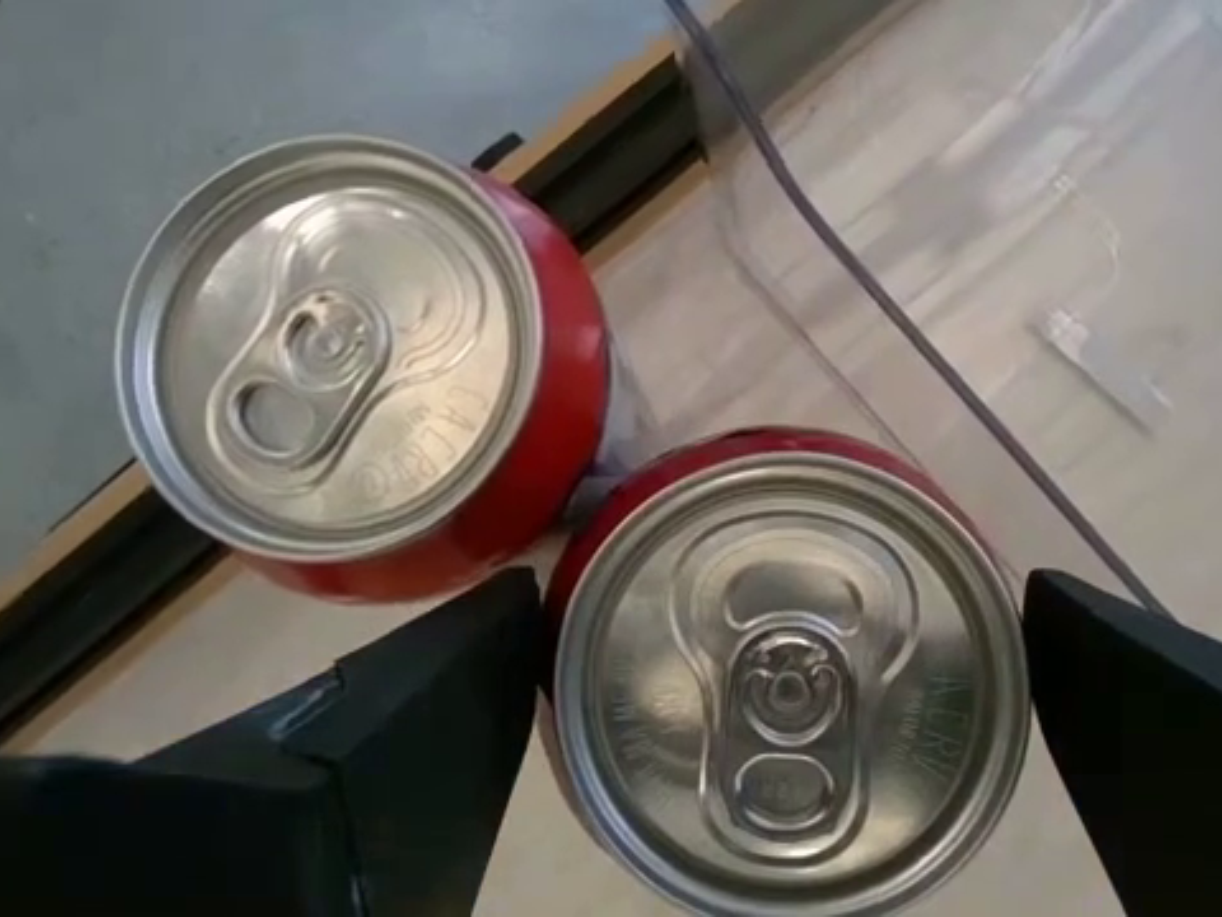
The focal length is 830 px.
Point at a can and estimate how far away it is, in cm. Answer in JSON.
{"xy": [790, 696], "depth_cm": 9.5}
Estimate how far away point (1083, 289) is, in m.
0.218
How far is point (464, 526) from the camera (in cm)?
9.7
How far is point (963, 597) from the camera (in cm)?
9.6
